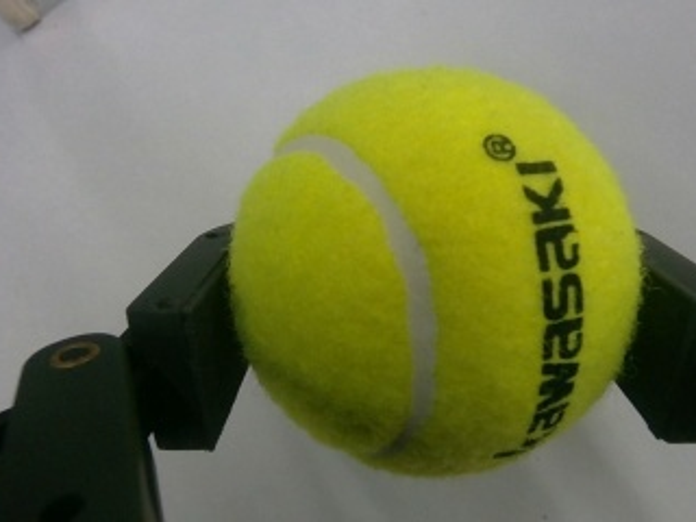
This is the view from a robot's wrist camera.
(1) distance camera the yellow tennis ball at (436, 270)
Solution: approx. 6.0 cm
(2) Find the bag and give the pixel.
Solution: not in the image
